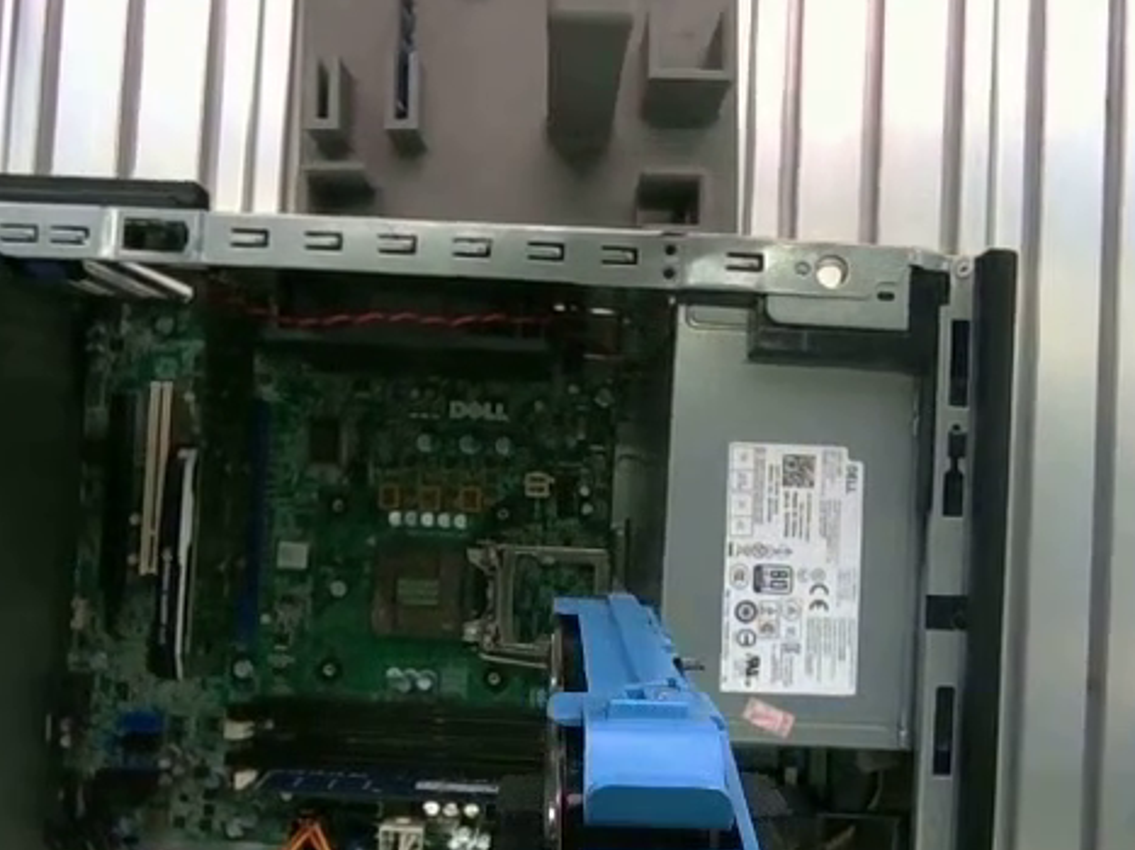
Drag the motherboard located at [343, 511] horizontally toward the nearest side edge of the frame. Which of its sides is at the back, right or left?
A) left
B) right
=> B) right
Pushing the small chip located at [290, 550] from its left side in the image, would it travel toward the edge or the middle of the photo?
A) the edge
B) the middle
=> B) the middle
